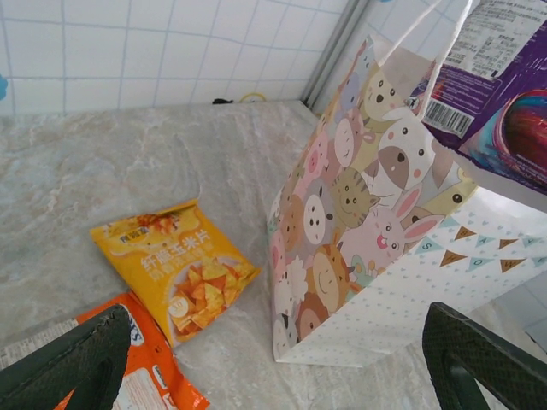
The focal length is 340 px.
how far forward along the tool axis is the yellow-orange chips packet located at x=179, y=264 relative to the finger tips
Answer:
About 21.9 cm.
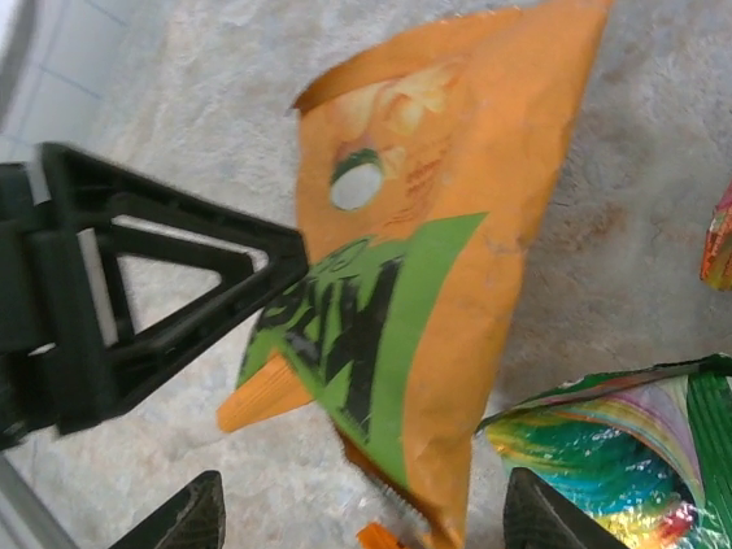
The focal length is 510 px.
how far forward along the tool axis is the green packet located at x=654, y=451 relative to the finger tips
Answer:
About 4.2 cm.
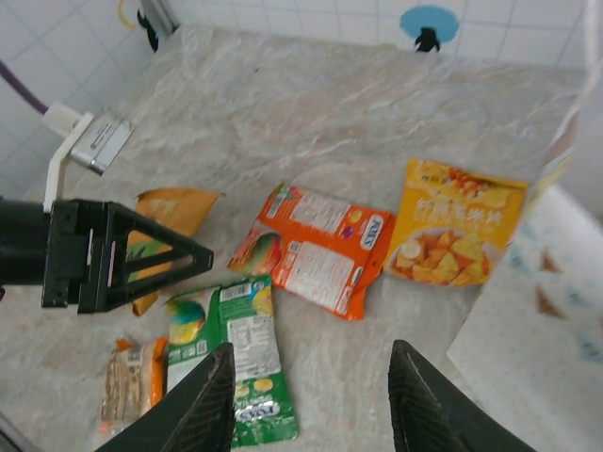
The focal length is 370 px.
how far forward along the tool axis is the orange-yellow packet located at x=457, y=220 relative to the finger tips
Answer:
About 29.4 cm.
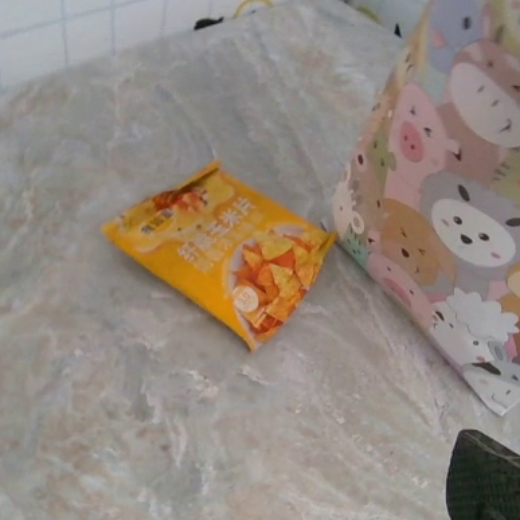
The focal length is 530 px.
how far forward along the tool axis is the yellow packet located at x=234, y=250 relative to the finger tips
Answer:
About 30.1 cm.
